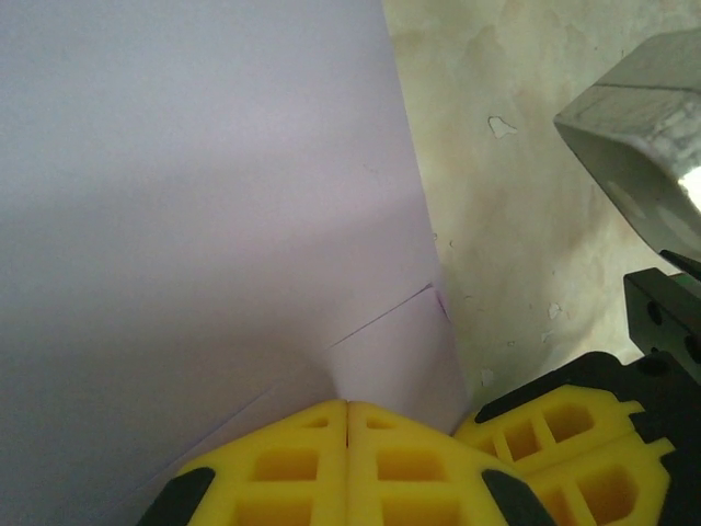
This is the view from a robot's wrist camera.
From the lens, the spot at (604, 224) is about 7.5 inches away.
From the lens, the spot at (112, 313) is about 2.6 inches away.
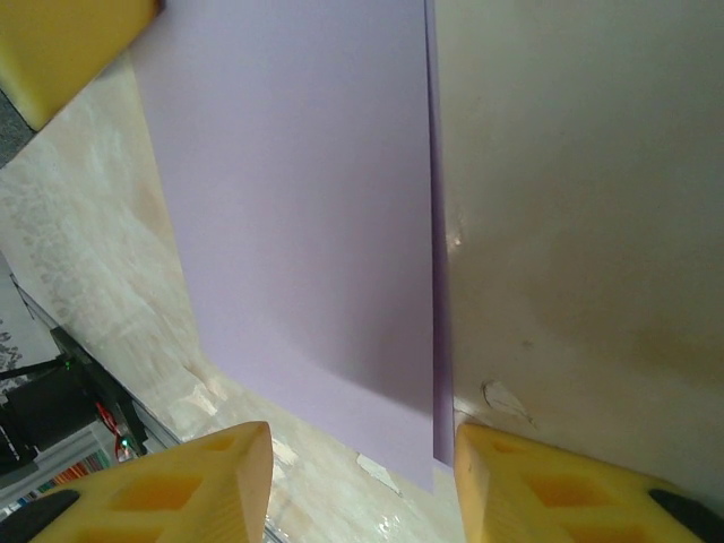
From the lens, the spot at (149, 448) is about 15.0 inches away.
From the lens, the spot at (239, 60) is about 3.6 inches away.
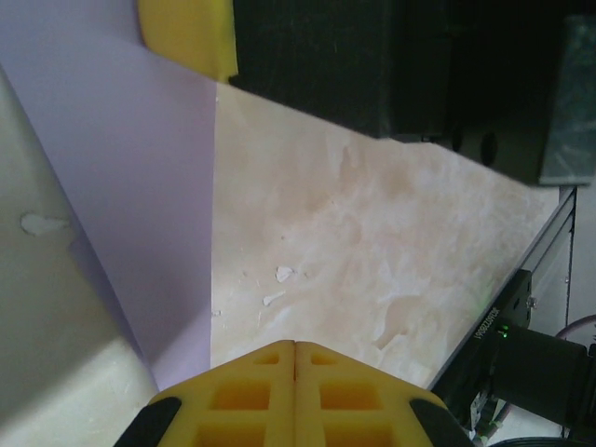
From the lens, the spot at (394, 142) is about 7.3 inches away.
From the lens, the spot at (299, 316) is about 6.1 inches away.
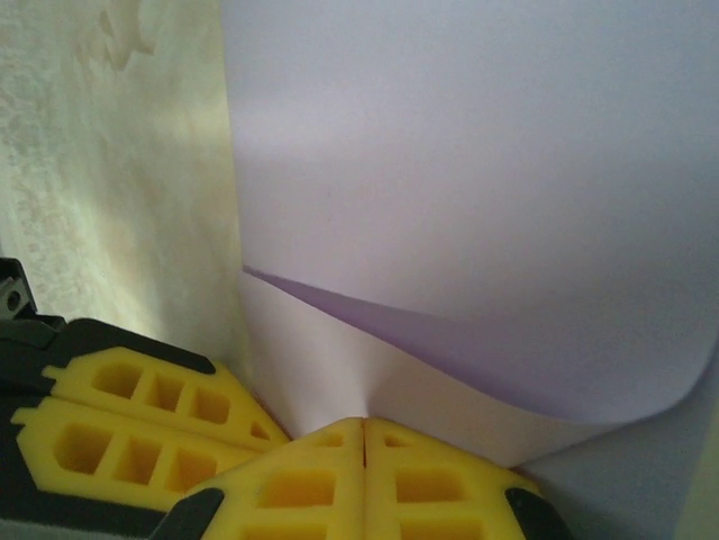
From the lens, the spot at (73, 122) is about 8.2 inches away.
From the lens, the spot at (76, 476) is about 3.4 inches away.
